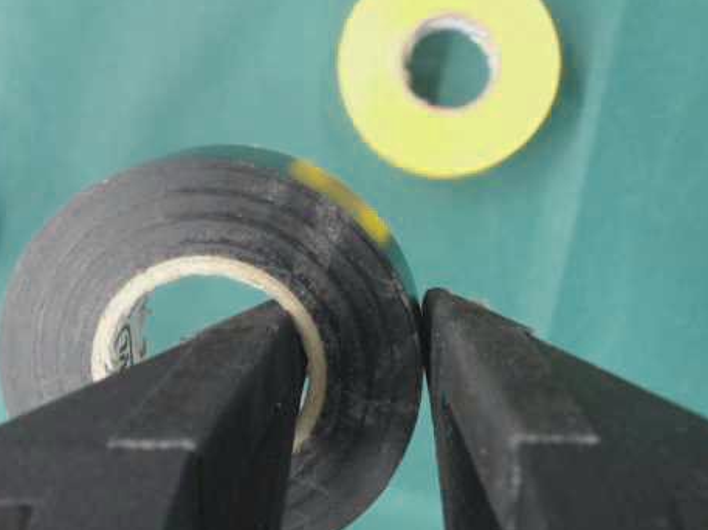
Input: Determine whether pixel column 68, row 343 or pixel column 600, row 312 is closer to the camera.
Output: pixel column 68, row 343
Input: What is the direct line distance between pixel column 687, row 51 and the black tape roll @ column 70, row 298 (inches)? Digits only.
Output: 10.2
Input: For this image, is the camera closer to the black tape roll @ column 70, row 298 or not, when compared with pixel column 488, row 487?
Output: No
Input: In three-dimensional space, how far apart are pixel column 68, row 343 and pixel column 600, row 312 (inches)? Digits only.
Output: 9.2
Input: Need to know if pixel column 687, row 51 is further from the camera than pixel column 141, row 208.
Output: Yes
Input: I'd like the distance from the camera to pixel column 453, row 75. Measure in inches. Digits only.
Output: 13.1
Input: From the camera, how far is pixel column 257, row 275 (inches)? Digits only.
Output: 5.6
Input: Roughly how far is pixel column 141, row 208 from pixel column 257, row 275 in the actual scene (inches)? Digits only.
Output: 0.7
